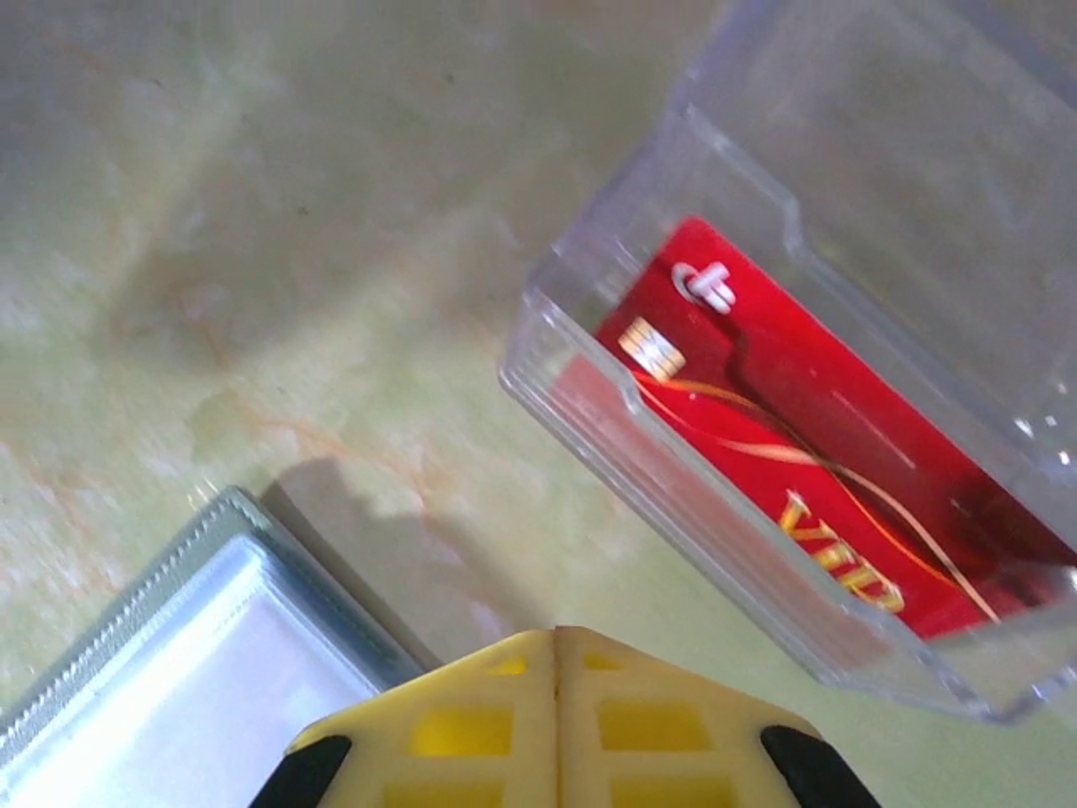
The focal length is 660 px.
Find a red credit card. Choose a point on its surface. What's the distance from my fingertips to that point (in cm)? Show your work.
Where the fingertips would meet: pixel (555, 661), depth ≈ 9.3 cm
Red credit card: pixel (911, 526), depth ≈ 10.5 cm
Forward = object depth - fingertip depth = 10.5 - 9.3 = 1.2 cm
Right of the fingertips ≈ 5.8 cm
Down from the fingertips ≈ -1.7 cm
Distance = √(forward² + right² + down²) = √(1.2² + 5.8² + (-1.7)²) = 6.2 cm
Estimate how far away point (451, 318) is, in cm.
15.5
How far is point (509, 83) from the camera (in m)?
0.153
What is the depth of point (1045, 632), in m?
0.142
